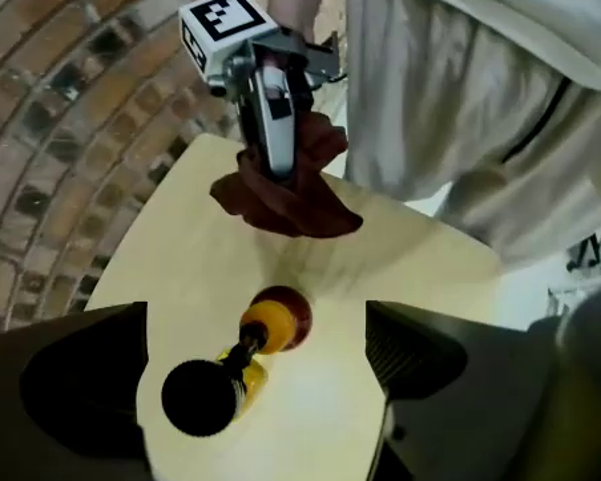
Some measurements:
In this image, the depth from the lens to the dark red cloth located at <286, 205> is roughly 18.0 cm.
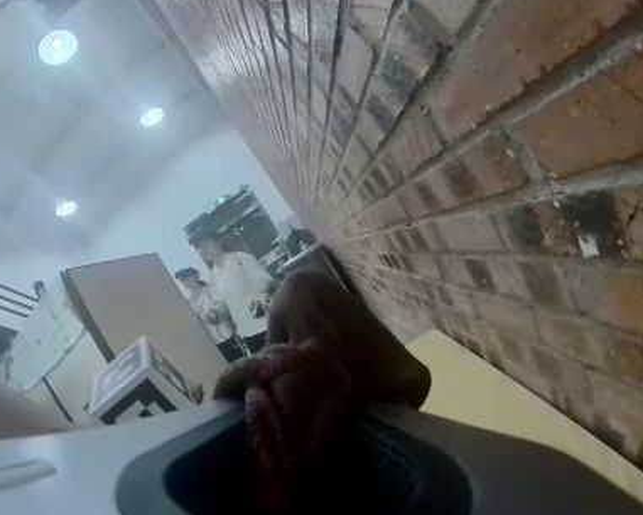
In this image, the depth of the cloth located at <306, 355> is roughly 8.5 cm.
